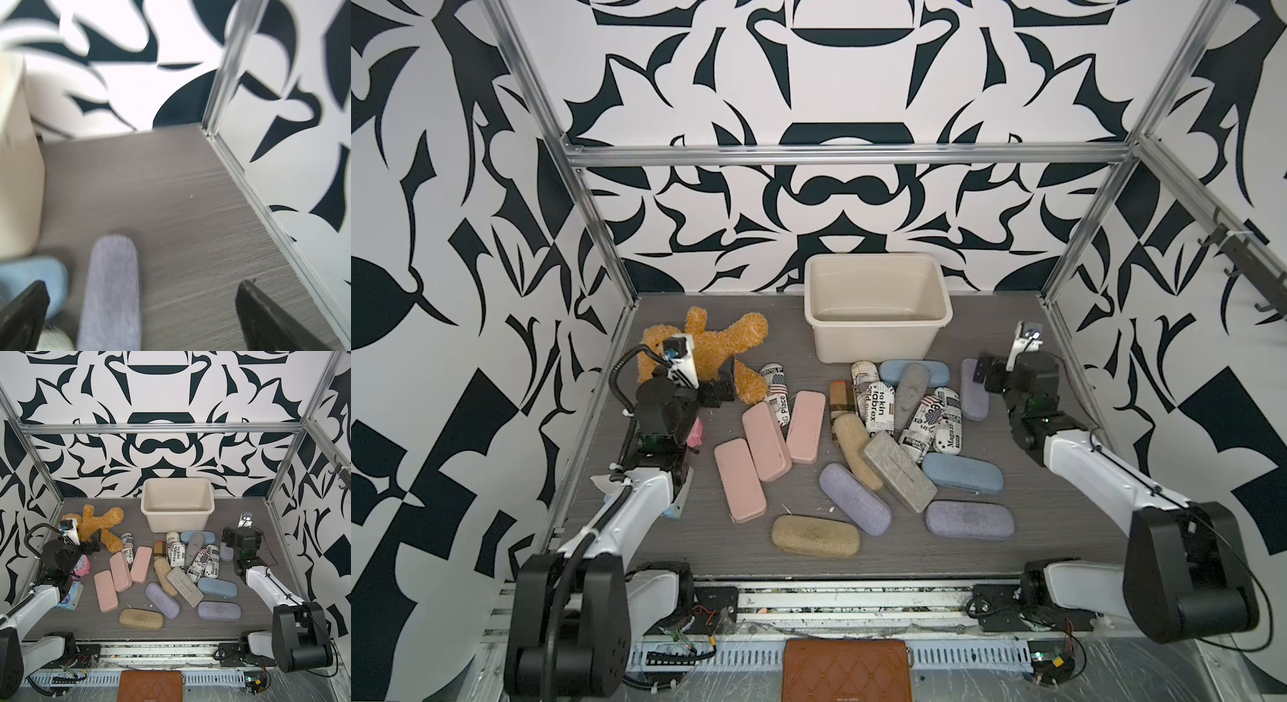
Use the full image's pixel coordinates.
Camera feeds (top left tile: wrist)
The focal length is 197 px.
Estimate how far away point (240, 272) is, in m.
0.270
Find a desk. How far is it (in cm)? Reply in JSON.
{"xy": [164, 181], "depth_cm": 37.2}
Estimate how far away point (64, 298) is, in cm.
23.6
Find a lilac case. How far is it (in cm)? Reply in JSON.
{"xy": [112, 289], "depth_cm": 21.8}
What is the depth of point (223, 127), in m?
0.494
